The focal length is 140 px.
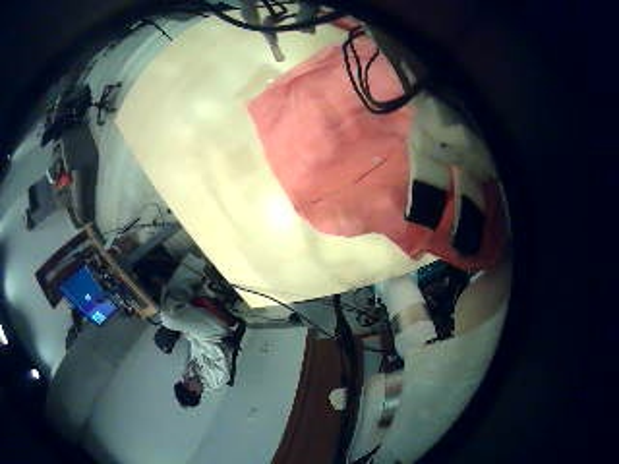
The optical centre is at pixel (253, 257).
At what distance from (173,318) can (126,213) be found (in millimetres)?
1855

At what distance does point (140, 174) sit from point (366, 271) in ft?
6.512

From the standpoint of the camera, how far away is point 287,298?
15.41 inches

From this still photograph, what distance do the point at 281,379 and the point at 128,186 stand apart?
2836 millimetres

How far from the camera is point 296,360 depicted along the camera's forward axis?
130.1 centimetres

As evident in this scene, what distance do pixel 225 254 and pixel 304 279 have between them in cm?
20.7

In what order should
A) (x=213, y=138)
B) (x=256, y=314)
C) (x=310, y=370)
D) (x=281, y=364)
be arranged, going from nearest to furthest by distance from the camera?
1. (x=213, y=138)
2. (x=310, y=370)
3. (x=281, y=364)
4. (x=256, y=314)

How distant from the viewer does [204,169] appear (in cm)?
25.1

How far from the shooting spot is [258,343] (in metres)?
1.721

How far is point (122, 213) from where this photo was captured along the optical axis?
166.0cm

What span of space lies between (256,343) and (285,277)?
5.783 ft

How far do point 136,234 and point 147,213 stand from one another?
57.6 centimetres

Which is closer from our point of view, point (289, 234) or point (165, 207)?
point (289, 234)

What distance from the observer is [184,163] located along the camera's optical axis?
0.831ft

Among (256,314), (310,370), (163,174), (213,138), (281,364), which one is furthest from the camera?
(256,314)

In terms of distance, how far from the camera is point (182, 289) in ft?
3.640

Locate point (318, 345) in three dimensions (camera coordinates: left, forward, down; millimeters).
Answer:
(-709, 1345, 961)

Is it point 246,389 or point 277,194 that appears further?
point 246,389

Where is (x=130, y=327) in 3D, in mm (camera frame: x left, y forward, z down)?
(1822, 1595, 1052)

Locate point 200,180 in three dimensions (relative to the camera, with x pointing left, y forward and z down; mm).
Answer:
(110, 268, -159)

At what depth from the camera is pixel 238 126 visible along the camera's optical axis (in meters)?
0.187

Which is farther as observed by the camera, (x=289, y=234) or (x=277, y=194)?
(x=289, y=234)

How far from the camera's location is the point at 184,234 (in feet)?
4.763
